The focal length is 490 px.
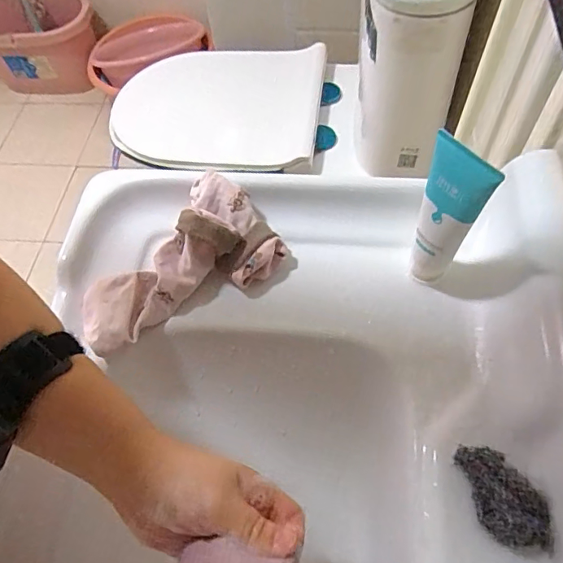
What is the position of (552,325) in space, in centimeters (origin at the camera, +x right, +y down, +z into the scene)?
(22.0, 3.6, 39.8)

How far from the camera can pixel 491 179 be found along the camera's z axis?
353 mm

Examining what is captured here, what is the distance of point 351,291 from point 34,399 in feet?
1.00

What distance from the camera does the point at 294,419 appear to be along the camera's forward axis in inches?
20.25

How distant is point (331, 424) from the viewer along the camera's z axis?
507mm

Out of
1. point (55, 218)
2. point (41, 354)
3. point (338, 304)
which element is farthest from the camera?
point (55, 218)

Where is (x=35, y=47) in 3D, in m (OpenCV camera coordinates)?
(-0.823, -0.782, 1.645)

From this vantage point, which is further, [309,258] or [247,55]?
[247,55]

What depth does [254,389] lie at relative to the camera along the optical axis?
0.51 m

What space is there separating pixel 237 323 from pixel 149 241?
14.1 cm

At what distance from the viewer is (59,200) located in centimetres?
166.8

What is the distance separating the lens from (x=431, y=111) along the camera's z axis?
0.84 metres

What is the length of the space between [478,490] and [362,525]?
15.5 cm

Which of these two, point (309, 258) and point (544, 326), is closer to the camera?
point (544, 326)

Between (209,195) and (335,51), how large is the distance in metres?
1.16

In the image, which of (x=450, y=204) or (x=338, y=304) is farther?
(x=338, y=304)

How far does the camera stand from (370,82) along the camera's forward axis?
0.85 meters

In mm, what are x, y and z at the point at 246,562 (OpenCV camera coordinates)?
(-21, 168, 294)

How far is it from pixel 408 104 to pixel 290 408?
0.59 meters

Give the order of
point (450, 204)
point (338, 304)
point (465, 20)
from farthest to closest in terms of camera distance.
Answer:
point (465, 20) > point (338, 304) > point (450, 204)

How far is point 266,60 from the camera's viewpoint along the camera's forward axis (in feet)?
3.73

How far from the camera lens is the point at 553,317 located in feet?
1.31

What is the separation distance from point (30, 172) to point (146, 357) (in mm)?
1450
